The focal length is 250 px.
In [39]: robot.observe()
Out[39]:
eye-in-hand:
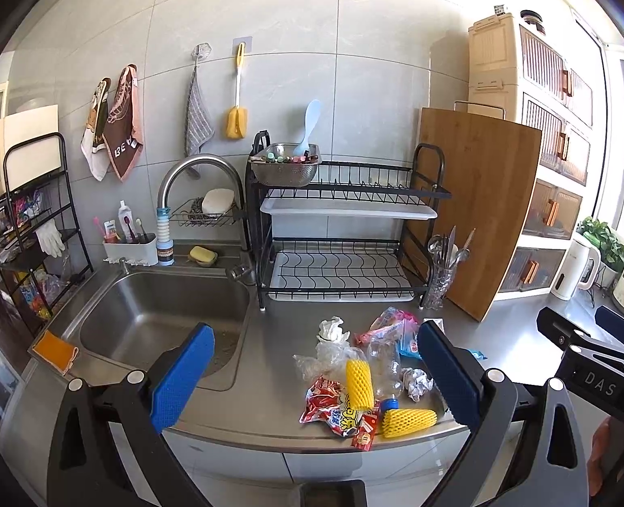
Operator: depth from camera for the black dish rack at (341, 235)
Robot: 75.9 cm.
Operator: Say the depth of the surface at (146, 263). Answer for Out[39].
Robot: 70.6 cm.
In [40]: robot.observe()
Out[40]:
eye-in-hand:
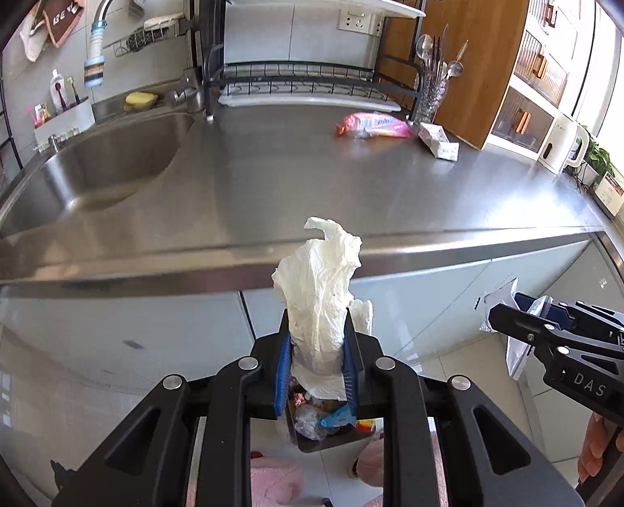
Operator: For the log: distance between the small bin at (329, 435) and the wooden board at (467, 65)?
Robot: 96.8 cm.
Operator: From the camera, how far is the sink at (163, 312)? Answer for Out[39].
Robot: 77.7 cm.
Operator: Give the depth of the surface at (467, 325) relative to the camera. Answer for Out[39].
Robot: 52.2 cm.
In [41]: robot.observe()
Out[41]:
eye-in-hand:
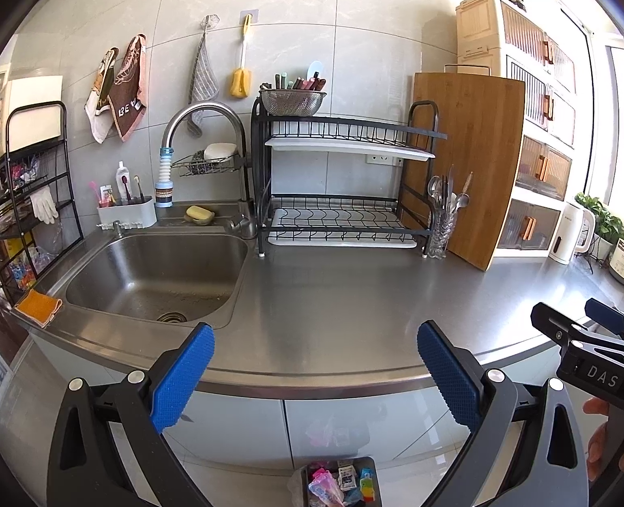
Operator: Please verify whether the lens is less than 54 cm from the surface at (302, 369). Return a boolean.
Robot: True
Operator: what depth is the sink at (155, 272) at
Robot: 73.5 cm.
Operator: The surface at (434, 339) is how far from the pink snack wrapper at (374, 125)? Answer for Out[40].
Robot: 61.4 cm.
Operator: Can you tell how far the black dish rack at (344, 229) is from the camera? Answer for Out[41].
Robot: 52.4 cm.
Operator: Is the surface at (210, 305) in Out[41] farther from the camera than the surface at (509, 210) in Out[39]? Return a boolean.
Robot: True
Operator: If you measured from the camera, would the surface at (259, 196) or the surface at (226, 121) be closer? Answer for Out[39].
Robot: The surface at (259, 196).
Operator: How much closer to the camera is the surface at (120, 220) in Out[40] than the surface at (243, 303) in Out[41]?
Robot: 21.3 cm.
